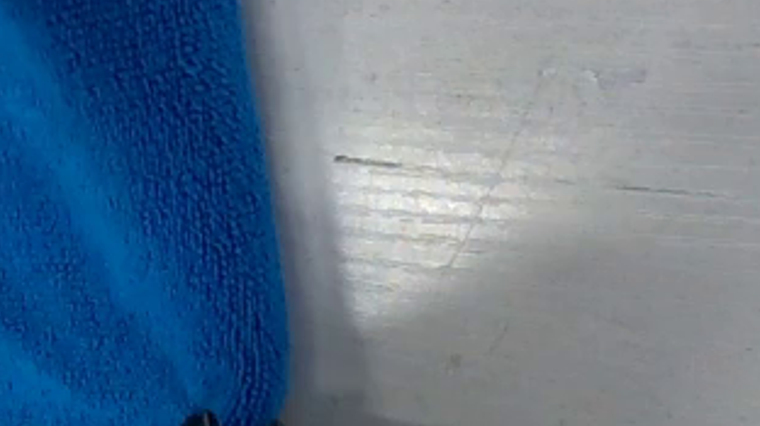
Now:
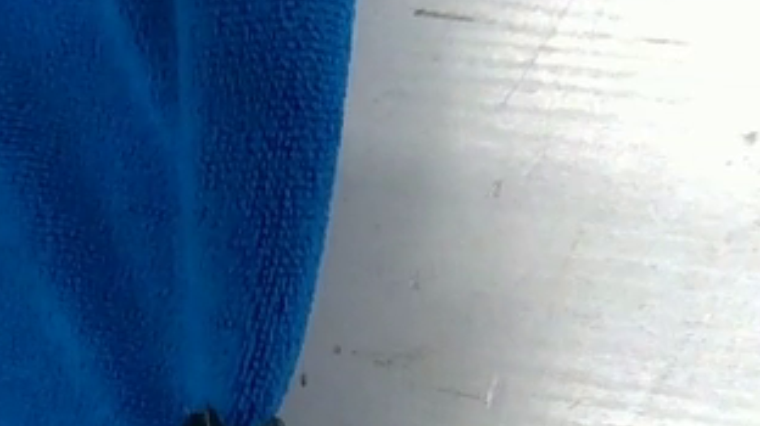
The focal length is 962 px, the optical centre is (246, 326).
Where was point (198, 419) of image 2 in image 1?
on the gripper
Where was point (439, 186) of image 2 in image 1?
[390, 357]
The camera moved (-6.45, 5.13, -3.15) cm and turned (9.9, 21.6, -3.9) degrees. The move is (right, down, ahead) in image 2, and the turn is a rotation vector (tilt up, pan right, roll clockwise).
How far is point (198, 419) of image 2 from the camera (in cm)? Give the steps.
Same point in image 1: it moves with the camera, so can't triangulate
Depth: about 14.2 cm
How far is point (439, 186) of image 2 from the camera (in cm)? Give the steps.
Same point in image 1: (390, 357)
Lens distortion: small
Without the rotation = (390, 357) rotated by (-9.9, -21.6, 3.9) degrees = (12, 527)
Disparity in x = 12 - 439 = -427 px
Pixels from centre = 12 - 246 = -234 px
Depth = (focal length * move right - pixels from centre * move ahead) / disparity = (962 * (-6.45) - (-234) * (-3.15)) / (-427) = (-6204.9 - 737.1) / (-427) = -6942 / (-427) = 16.3 cm
